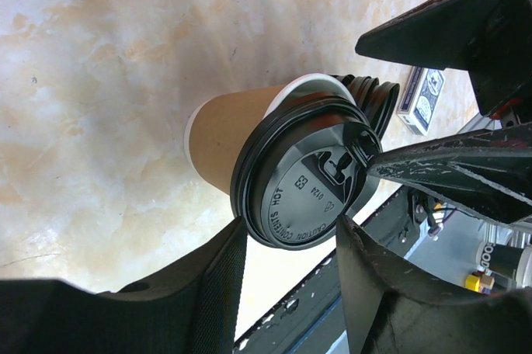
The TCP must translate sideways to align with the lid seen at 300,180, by 0.2 in right.
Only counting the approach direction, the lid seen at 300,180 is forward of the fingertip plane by 0.9 in.
